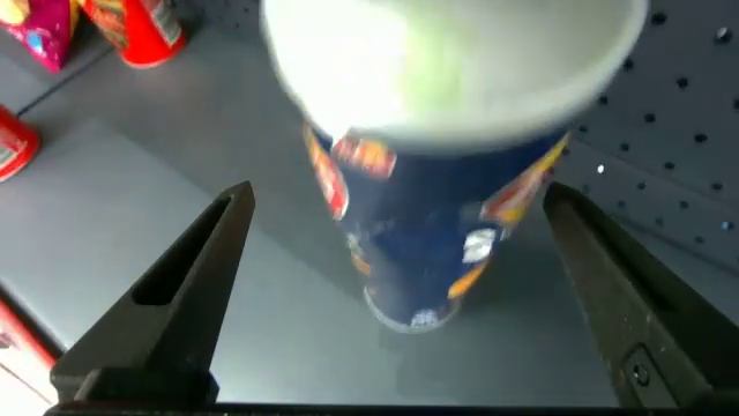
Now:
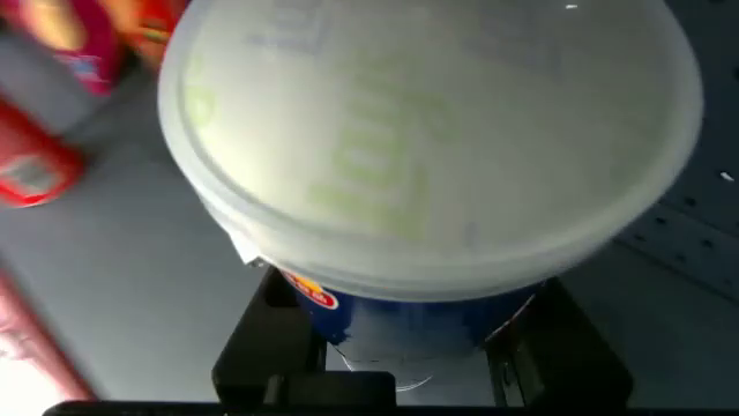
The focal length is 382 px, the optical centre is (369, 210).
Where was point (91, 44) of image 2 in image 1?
[35, 17]
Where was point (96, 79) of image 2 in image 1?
[46, 54]
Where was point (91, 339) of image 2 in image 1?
[62, 309]
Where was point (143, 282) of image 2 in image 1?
[112, 252]
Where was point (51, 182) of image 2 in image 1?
[10, 158]
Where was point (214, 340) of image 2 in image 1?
hidden
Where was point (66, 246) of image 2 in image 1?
[28, 223]
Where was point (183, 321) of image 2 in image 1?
hidden
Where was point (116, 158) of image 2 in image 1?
[75, 135]
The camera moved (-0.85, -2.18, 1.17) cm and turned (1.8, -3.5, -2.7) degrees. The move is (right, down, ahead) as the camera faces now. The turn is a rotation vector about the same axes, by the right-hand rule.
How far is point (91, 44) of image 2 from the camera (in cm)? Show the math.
Match in image 1: (35, 17)
Lens distortion: small
Without the rotation = (35, 17) rotated by (-1.8, 3.5, 2.7) degrees = (87, 27)
Parallax in y = 27 − 44 = -17 px
Pixels from centre = 27 − 210 = -183 px
Depth = (focal length × move down − pixels from centre × move ahead) ÷ parallax = (382 × (-2.18) − (-183) × 1.17) ÷ (-17) = (-832.76 − (-214.11)) ÷ (-17) = -618.65 ÷ (-17) = 36.4 cm
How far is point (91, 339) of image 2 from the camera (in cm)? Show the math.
Match in image 1: (62, 309)
Lens distortion: small
Without the rotation = (62, 309) rotated by (-1.8, 3.5, 2.7) degrees = (92, 304)
Parallax in y = 304 − 339 = -35 px
Pixels from centre = 304 − 210 = 94 px
Depth = (focal length × move down − pixels from centre × move ahead) ÷ parallax = (382 × (-2.18) − 94 × 1.17) ÷ (-35) = (-832.76 − 109.98) ÷ (-35) = -942.74 ÷ (-35) = 26.9 cm
